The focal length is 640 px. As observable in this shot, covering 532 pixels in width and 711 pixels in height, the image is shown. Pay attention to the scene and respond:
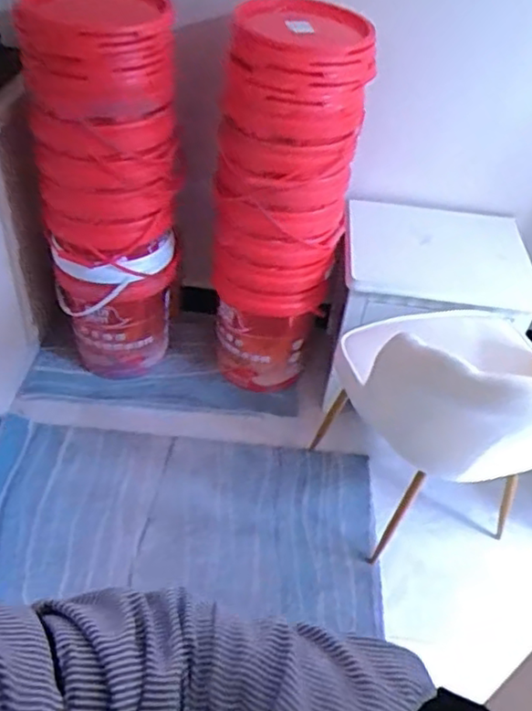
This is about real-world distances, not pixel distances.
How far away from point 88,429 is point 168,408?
0.218m

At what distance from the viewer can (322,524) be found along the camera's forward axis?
5.095 ft

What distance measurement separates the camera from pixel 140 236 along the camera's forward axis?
148.0 centimetres

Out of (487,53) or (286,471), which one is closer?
(487,53)

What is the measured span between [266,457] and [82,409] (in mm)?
524

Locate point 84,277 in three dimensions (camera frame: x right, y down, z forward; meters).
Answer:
(-0.446, -0.191, 1.565)

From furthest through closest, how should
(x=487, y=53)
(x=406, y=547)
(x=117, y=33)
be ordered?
1. (x=406, y=547)
2. (x=487, y=53)
3. (x=117, y=33)

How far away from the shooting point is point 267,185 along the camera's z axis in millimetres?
1371

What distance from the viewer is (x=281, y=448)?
1.715m

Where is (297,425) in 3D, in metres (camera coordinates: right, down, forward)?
(0.086, 0.188, 1.733)

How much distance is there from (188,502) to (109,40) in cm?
104.6

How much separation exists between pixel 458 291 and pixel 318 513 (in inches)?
25.69

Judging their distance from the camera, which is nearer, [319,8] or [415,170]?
[319,8]

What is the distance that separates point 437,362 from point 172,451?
827mm

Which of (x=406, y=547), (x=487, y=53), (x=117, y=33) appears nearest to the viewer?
(x=117, y=33)

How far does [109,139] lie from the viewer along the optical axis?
1.348 m

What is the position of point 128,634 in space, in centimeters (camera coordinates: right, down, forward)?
(-6.2, 12.5, 29.1)

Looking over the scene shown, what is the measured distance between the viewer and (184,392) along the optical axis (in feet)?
5.899

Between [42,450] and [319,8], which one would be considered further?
[42,450]

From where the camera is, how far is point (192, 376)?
1.817 meters

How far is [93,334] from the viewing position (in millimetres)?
1703

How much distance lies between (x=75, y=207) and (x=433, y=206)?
95.1 cm

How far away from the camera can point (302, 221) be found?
57.09 inches
